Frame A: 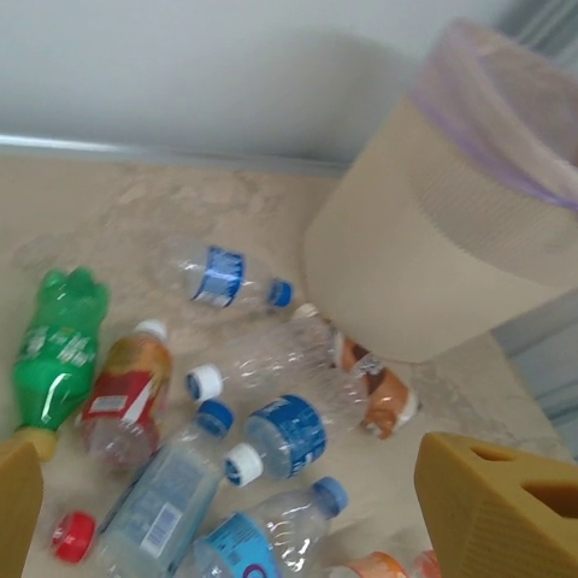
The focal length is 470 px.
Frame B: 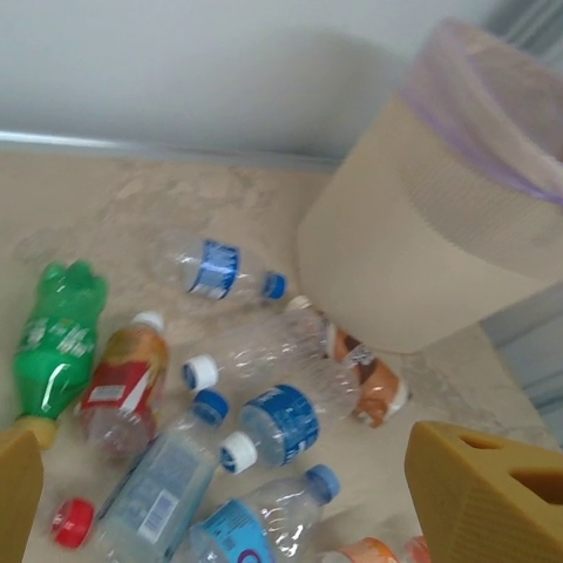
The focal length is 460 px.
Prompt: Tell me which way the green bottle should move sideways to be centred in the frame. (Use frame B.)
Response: right

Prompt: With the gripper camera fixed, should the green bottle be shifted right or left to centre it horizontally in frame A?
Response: right

